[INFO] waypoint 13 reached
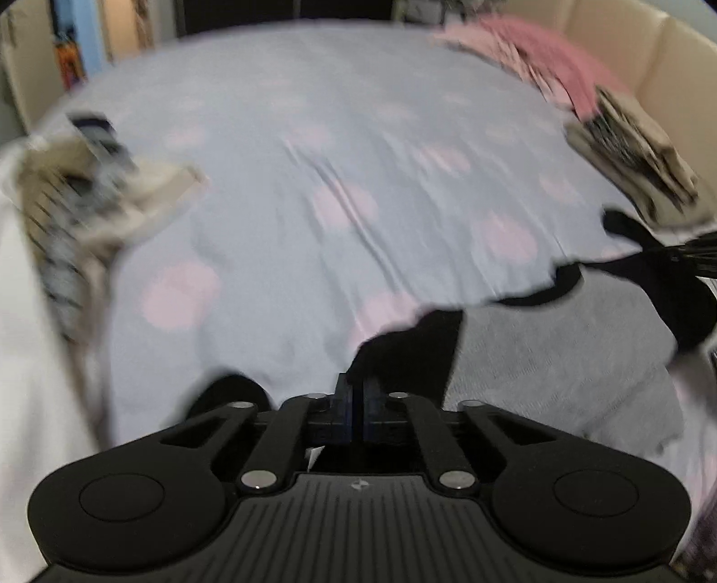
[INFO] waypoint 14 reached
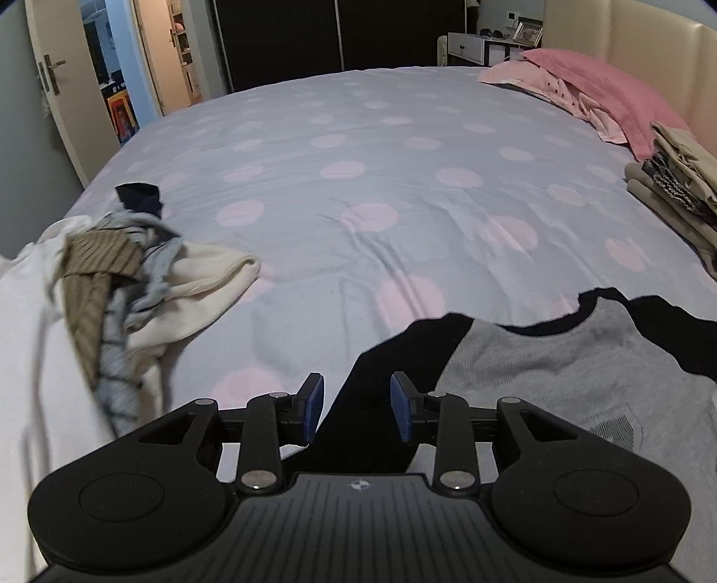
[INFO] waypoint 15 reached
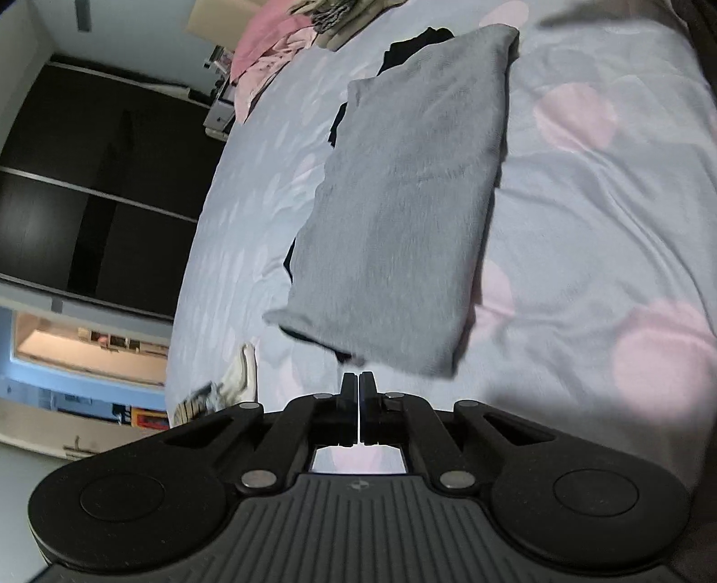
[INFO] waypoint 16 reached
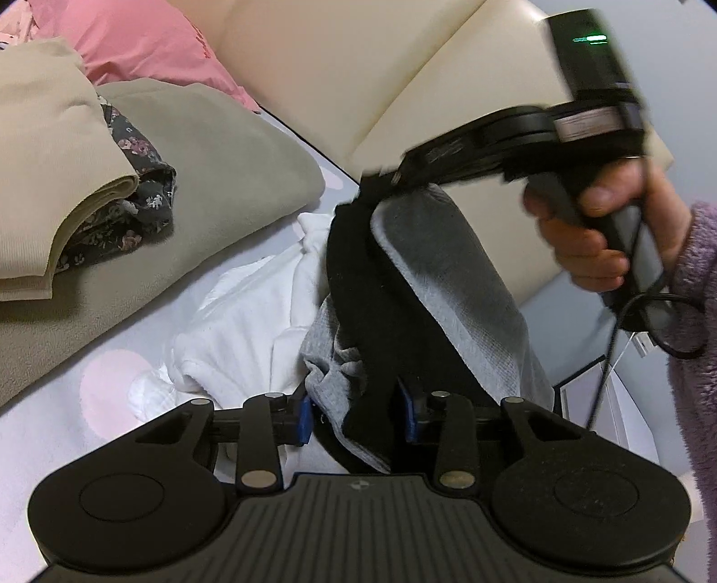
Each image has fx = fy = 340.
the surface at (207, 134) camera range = 34.6 cm
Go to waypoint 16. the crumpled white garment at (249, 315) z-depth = 17.9 cm
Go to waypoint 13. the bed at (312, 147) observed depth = 39.9 cm
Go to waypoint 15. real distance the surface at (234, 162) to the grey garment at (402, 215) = 107.4 cm
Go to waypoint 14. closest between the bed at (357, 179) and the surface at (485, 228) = the surface at (485, 228)
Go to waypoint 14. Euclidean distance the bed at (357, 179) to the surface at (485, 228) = 21.0 cm
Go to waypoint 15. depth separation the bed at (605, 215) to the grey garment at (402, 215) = 13.8 cm
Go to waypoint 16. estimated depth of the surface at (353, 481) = 6.0 cm
